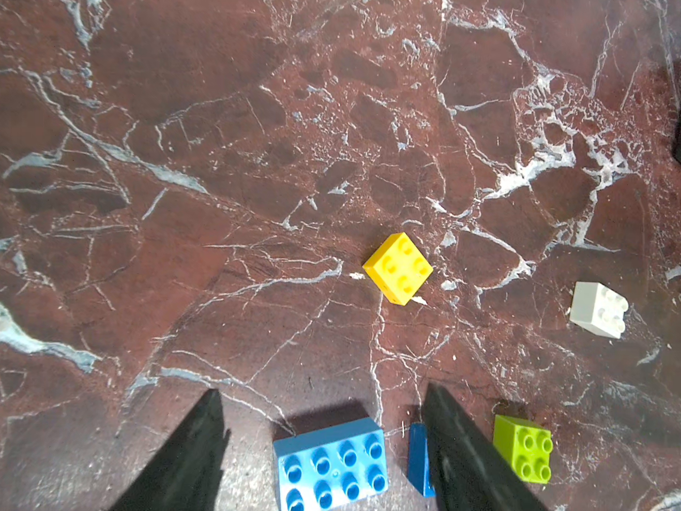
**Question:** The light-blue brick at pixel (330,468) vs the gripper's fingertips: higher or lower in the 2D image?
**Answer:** lower

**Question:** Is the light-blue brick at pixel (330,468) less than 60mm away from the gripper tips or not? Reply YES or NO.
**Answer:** NO

